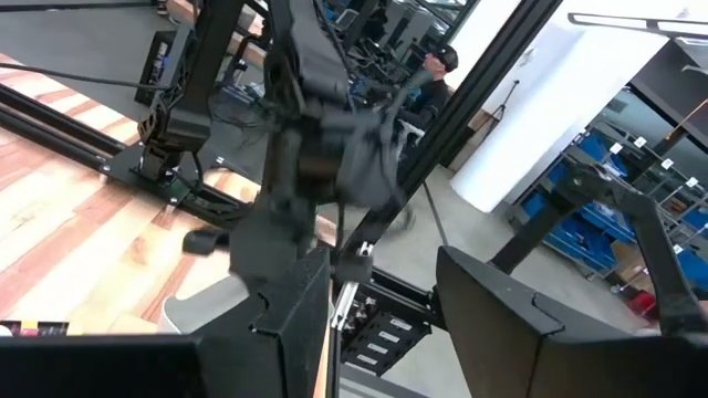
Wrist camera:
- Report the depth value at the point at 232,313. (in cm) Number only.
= 6.5
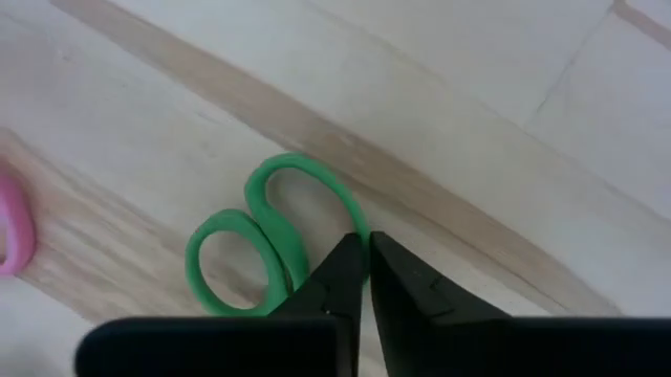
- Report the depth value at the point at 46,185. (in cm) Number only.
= 11.6
